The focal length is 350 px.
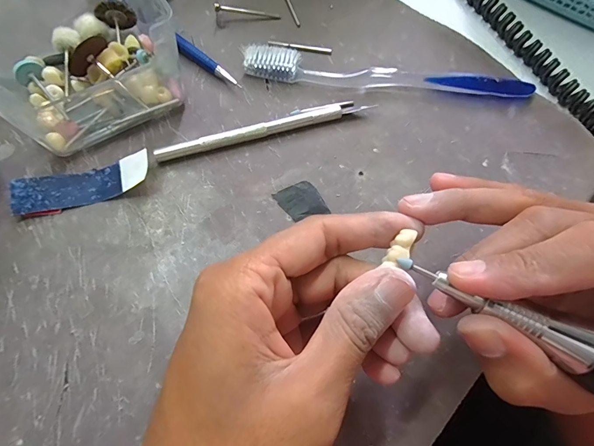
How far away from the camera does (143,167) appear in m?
0.189

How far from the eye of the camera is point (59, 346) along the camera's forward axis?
166 mm

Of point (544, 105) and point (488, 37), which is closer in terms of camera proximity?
point (544, 105)

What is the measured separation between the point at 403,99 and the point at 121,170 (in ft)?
0.593

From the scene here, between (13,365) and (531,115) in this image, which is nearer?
(13,365)

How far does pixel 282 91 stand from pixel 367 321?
0.544ft

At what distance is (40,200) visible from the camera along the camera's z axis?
0.615ft

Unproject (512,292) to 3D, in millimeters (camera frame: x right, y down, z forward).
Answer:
(69, 22, 114)

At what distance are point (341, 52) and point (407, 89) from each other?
0.174 feet

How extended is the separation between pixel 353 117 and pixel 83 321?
0.190 meters

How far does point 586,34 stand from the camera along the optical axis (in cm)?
27.2

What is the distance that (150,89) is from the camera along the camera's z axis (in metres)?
0.209

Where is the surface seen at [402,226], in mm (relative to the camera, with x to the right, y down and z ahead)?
(42, 2, 140)

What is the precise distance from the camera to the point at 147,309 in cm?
17.4

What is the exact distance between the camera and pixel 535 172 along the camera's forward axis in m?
0.218

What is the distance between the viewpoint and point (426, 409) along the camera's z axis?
16.6cm

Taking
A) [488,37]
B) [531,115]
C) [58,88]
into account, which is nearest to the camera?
[58,88]

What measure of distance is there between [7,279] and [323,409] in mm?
173

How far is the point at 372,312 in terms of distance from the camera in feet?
0.397

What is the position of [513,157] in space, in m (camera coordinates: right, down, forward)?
(0.135, -0.041, 0.221)

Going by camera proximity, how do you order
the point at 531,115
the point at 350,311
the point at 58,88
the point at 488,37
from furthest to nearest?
the point at 488,37 > the point at 531,115 > the point at 58,88 > the point at 350,311

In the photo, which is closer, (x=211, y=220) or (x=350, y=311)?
(x=350, y=311)
